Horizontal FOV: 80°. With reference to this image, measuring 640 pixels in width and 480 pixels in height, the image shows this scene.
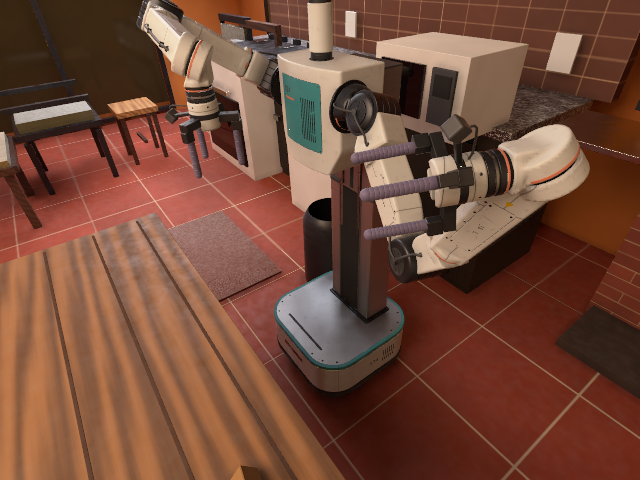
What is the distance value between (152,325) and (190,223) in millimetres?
1961

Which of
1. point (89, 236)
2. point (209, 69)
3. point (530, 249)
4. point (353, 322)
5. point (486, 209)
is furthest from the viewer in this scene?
point (530, 249)

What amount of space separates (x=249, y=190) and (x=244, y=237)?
0.711 metres

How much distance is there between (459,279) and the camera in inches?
84.05

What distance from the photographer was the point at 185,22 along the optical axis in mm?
1083

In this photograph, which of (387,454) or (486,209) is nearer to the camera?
(486,209)

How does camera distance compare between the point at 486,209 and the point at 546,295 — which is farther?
the point at 546,295

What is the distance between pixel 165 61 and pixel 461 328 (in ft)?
15.339

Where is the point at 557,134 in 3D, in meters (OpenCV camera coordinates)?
(0.304, -0.135, 0.485)

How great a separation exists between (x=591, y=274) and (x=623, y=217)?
15.39 inches

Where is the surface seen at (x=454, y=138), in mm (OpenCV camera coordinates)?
(160, -120, 450)

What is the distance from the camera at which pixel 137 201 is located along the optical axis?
3.110m

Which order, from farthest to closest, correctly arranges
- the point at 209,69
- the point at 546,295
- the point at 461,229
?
the point at 546,295
the point at 209,69
the point at 461,229

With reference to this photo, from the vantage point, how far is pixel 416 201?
0.864 meters

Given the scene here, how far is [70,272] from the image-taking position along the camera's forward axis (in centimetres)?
109.9

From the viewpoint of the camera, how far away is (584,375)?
170.2cm

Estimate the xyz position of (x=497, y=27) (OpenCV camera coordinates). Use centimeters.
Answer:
(97.9, -117.2, 209.0)

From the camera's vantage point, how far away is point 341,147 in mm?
1054

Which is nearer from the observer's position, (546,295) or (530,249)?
(546,295)

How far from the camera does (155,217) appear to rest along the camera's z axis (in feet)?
4.349

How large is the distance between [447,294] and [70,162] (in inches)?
148.59

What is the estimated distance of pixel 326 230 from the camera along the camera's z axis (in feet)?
6.346

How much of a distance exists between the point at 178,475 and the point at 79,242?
87.3 cm
